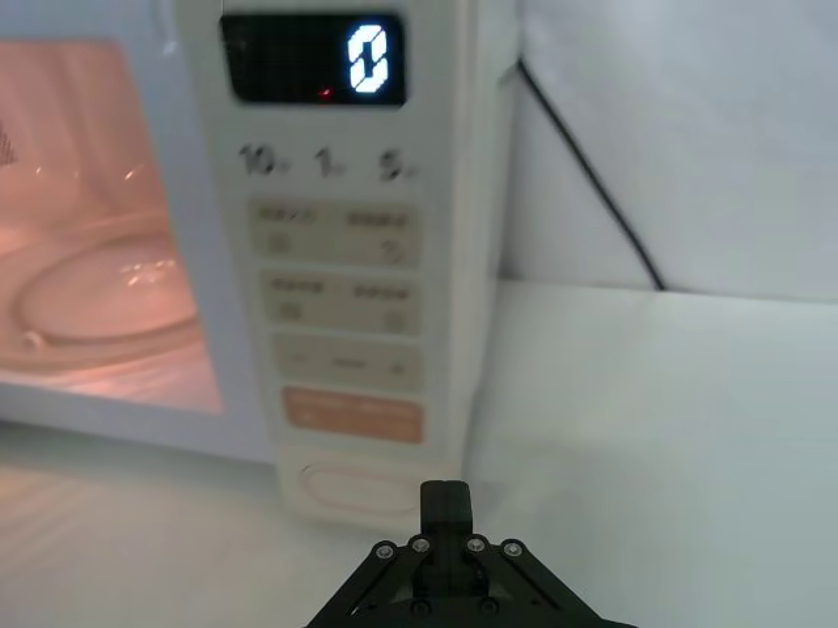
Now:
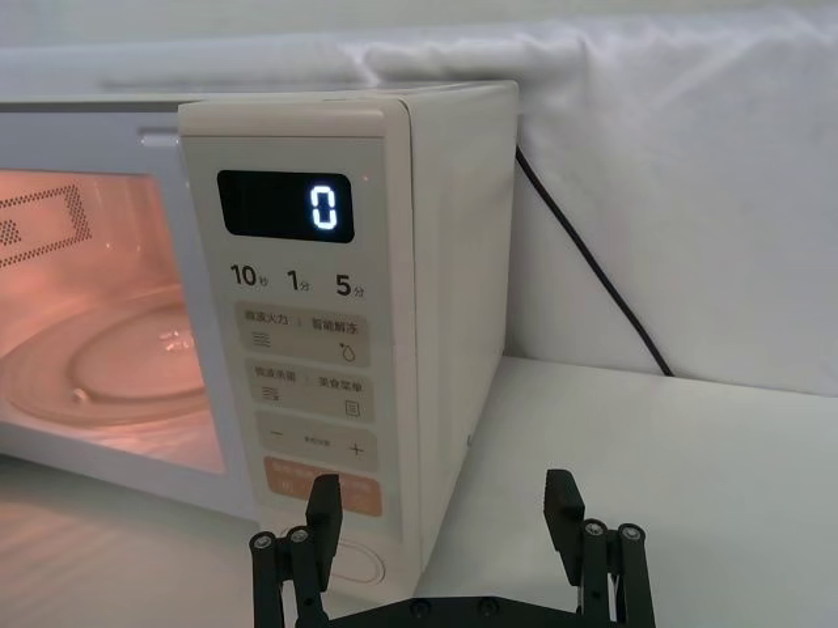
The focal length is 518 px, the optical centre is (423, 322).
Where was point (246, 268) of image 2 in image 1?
[261, 151]
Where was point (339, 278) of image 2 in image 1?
[385, 156]
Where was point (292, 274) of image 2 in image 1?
[322, 154]
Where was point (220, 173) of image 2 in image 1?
[224, 19]
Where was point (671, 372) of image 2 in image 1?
[663, 286]
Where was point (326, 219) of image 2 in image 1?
[370, 76]
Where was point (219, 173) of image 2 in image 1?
[222, 19]
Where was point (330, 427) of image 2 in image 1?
[365, 345]
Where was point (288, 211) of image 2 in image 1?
[320, 67]
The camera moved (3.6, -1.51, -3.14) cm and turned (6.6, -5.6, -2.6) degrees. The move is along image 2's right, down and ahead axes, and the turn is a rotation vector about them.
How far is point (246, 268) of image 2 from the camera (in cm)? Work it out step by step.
Same point in image 1: (261, 151)
Lens distortion: small
With the camera's turn undone = (261, 151) rotated by (-6.6, 5.6, 2.6) degrees = (325, 213)
Parallax in x = 325 - 246 = 79 px
Pixels from centre = 325 - 423 = -98 px
Depth = (focal length * move right - pixels from centre * move ahead) / parallax = (518 * 3.6 - (-98) * (-3.14)) / 79 = (1864.8 - 307.72) / 79 = 1557.08 / 79 = 19.7 cm
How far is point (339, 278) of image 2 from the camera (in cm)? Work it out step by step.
Same point in image 1: (385, 156)
Lens distortion: small
With the camera's turn undone = (385, 156) rotated by (-6.6, 5.6, 2.6) degrees = (442, 220)
Parallax in x = 442 - 339 = 103 px
Pixels from centre = 442 - 423 = 19 px
Depth = (focal length * move right - pixels from centre * move ahead) / parallax = (518 * 3.6 - 19 * (-3.14)) / 103 = (1864.8 - (-59.66)) / 103 = 1924.46 / 103 = 18.7 cm
